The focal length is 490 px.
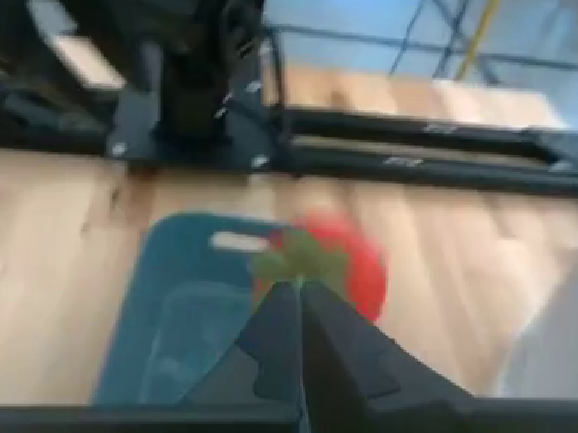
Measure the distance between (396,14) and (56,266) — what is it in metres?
2.950

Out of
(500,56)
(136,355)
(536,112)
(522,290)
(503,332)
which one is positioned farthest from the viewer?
(500,56)

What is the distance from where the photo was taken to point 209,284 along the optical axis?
0.314m

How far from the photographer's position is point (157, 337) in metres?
0.286

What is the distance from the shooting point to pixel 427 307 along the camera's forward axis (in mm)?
346

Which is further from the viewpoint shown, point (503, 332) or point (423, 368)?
point (503, 332)

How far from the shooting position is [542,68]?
8.742ft

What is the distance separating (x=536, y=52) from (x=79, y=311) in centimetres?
304.4

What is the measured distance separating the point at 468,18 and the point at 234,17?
114.59 inches

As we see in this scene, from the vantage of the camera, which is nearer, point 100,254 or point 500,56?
point 100,254

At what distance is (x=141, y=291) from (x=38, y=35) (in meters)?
0.144

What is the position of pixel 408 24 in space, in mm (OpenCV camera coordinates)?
(657, -1064, 2764)

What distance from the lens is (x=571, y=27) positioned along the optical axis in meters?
3.132

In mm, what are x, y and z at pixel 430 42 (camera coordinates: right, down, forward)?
(741, -912, 2626)

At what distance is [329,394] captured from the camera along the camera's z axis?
7.5cm

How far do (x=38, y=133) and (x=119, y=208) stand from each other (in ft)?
0.305

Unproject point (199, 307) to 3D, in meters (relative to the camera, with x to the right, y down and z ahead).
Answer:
(-0.056, 0.057, 0.306)

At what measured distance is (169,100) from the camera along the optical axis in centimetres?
35.6

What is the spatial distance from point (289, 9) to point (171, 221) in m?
2.660

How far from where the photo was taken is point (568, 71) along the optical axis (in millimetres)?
2684

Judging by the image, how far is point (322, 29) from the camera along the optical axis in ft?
8.449

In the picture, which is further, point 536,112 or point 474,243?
point 536,112

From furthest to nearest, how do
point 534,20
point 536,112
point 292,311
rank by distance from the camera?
point 534,20
point 536,112
point 292,311
